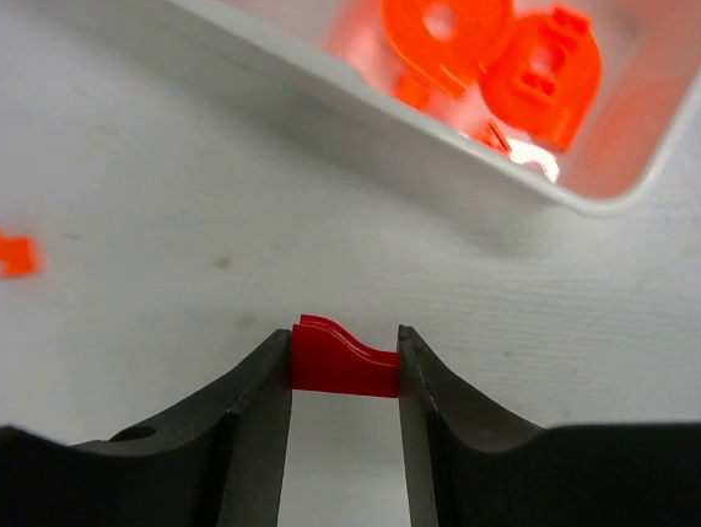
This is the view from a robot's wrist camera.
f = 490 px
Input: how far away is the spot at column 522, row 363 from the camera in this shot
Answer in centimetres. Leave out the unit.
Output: 19.3
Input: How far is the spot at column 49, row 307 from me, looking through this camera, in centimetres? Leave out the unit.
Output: 21.8
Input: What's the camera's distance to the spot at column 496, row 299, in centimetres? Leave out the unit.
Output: 19.5
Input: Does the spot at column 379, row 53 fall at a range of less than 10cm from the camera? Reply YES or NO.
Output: NO
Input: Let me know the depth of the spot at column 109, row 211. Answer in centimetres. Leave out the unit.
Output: 21.4
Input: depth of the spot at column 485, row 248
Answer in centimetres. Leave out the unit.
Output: 19.5
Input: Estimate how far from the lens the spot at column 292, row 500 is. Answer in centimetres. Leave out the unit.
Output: 20.6
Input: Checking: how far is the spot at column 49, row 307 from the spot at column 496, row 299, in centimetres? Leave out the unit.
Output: 19.5
